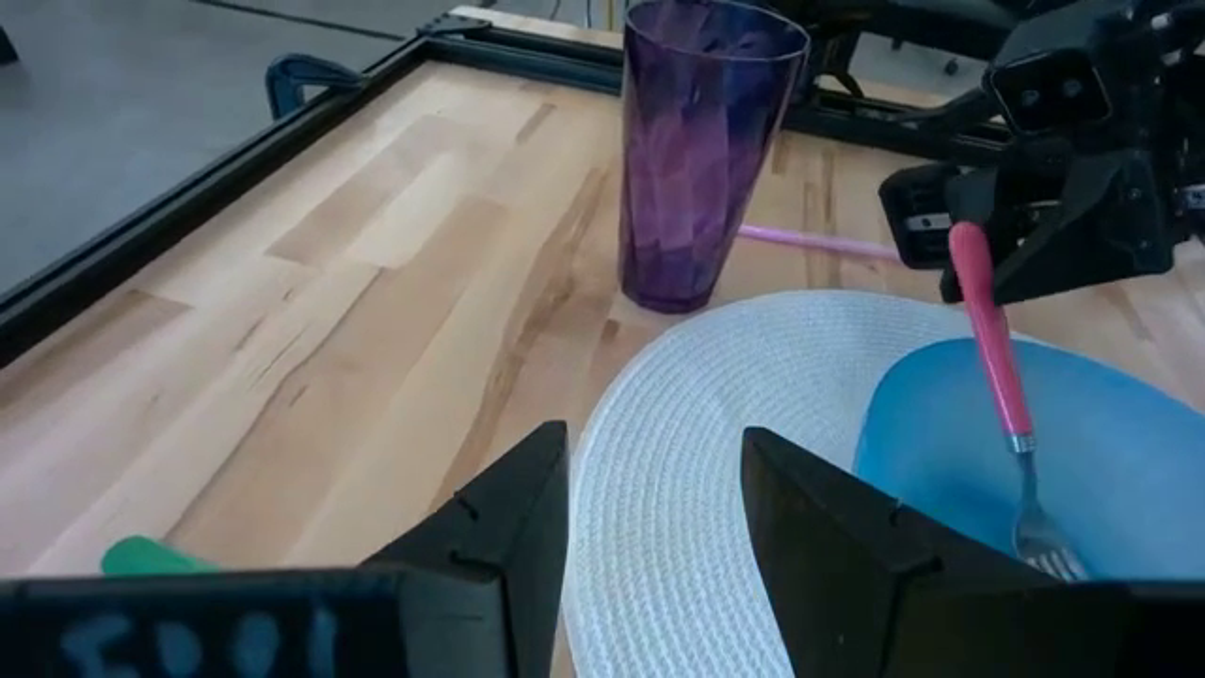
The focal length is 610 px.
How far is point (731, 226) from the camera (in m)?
0.340
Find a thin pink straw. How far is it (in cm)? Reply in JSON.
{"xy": [825, 243], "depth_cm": 44.6}
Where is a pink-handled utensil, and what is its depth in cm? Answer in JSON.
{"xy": [1040, 543], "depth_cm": 27.7}
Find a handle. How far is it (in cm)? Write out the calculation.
Position in the image: (968, 242)
Endpoints: (962, 222), (1024, 451)
Size in the image = sqrt((1024 - 962)^2 + (451 - 222)^2) = 237 px
True size: about 10.3 cm
Depth = focal length * true size / size in the image = 610 * 10.3 / 237 = 26.5 cm
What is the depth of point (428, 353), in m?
0.332
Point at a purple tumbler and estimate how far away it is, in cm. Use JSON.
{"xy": [680, 147], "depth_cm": 29.3}
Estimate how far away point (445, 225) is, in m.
0.418
